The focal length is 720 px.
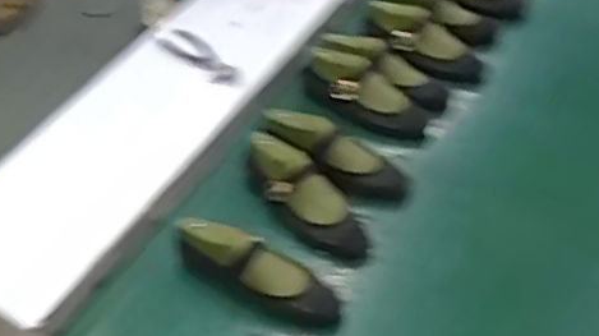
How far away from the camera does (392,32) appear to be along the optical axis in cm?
127.3

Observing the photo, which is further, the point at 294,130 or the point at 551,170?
the point at 551,170

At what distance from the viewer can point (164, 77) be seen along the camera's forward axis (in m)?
1.286

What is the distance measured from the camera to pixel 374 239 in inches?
40.86

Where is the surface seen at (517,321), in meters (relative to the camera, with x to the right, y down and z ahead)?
(0.331, 0.233, 1.088)

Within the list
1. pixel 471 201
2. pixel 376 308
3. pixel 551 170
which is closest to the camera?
pixel 376 308

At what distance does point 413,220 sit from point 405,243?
4.1cm

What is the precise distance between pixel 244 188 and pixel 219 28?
0.531 metres

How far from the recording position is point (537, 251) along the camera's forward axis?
1127mm

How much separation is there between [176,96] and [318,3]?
310mm

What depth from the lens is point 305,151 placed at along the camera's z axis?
1.044 meters

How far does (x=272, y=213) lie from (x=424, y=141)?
28.2 cm

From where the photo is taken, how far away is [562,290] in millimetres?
1107

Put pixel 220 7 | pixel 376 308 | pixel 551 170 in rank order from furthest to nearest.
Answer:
pixel 220 7, pixel 551 170, pixel 376 308

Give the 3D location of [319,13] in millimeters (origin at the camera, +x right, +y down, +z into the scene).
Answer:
(38, -289, 1359)

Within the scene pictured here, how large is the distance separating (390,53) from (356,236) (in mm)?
368

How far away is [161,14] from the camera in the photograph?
161.2cm

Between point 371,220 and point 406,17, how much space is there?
1.313ft

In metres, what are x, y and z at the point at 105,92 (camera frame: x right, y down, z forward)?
(-0.363, -0.141, 1.367)

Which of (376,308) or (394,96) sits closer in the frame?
(376,308)

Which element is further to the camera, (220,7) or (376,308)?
(220,7)

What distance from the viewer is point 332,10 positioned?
4.565ft

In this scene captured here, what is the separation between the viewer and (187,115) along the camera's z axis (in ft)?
4.242
